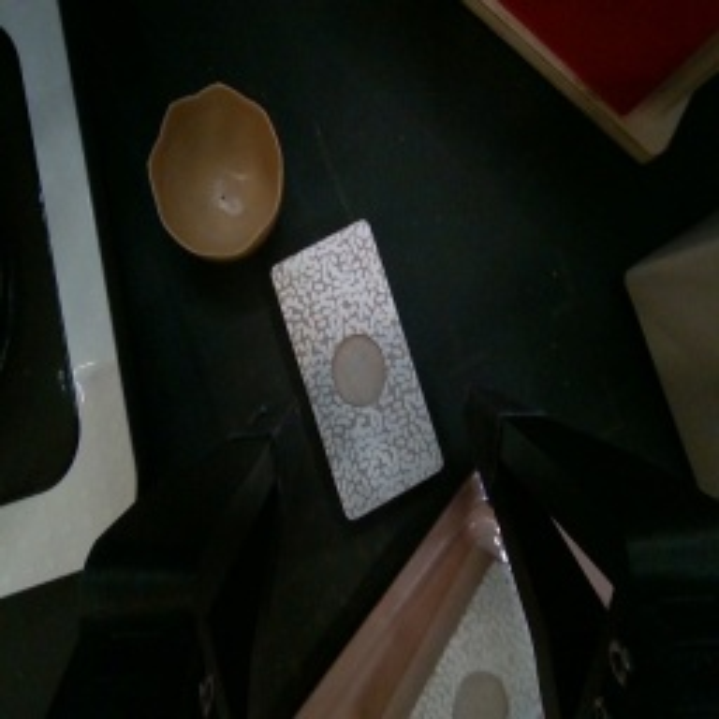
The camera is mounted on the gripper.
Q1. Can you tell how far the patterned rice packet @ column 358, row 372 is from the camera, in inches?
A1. 5.8

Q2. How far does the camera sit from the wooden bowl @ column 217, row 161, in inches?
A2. 6.2

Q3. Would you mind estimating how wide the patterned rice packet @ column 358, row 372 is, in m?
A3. 0.036

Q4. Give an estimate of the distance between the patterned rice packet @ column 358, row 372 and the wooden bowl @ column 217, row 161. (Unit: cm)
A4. 7.6

